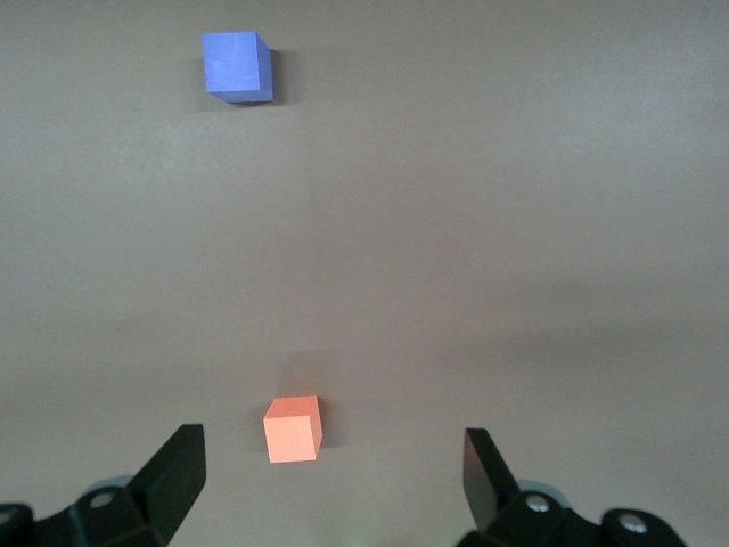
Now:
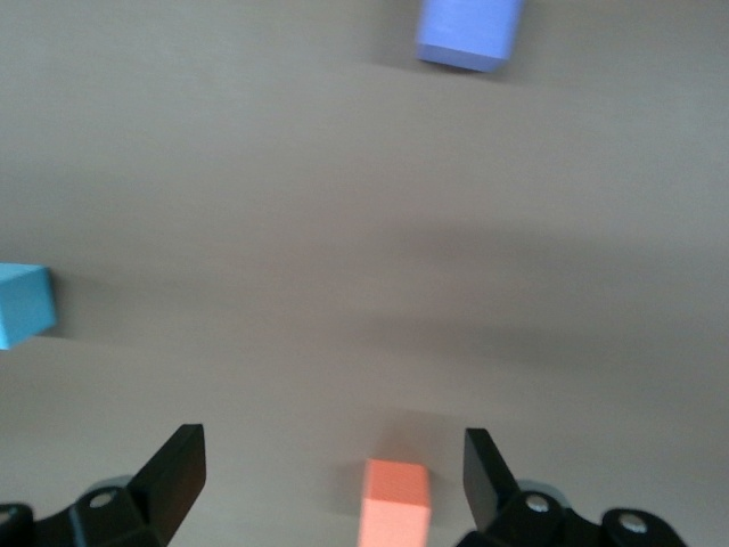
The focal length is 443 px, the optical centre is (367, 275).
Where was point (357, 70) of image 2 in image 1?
[190, 118]
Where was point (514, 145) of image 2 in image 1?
[306, 142]
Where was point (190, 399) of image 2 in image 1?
[133, 379]
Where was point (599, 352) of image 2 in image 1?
[416, 276]
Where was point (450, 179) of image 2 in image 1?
[271, 175]
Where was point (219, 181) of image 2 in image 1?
[119, 212]
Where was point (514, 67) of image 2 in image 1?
[290, 93]
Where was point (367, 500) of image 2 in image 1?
[264, 420]
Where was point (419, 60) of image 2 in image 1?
[225, 102]
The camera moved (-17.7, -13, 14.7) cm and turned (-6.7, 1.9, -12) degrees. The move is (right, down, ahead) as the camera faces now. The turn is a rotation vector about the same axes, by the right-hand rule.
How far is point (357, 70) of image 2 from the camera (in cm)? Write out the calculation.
Match in image 1: (190, 118)
Lens distortion: small
Without the rotation = (190, 118) rotated by (6.7, -1.9, 12) degrees = (207, 16)
Disparity in x = 207 - 357 = -150 px
Pixels from centre = 207 - 367 = -160 px
Depth = (focal length * move right - pixels from centre * move ahead) / disparity = (443 * (-17.7) - (-160) * 14.7) / (-150) = (-7841.1 - (-2352)) / (-150) = -5489.1 / (-150) = 36.6 cm
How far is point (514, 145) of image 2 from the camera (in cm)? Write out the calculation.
Match in image 1: (306, 142)
Lens distortion: small
Without the rotation = (306, 142) rotated by (6.7, -1.9, 12) degrees = (324, 71)
Disparity in x = 324 - 514 = -190 px
Pixels from centre = 324 - 367 = -43 px
Depth = (focal length * move right - pixels from centre * move ahead) / disparity = (443 * (-17.7) - (-43) * 14.7) / (-190) = (-7841.1 - (-632.1)) / (-190) = -7209 / (-190) = 37.9 cm
